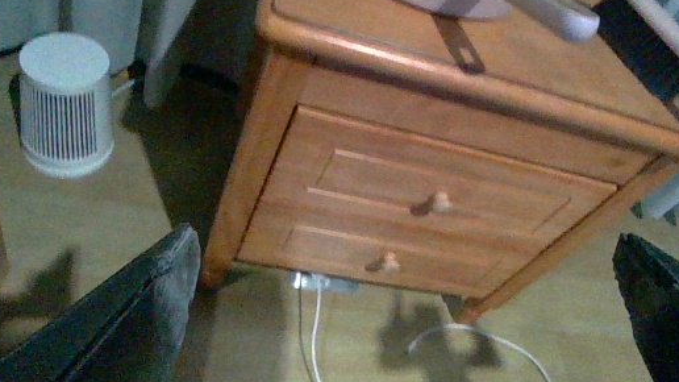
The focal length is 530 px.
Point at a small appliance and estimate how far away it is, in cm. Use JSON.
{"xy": [63, 106], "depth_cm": 70.3}
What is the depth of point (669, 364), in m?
0.087
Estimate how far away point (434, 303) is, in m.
0.871
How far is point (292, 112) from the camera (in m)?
0.483
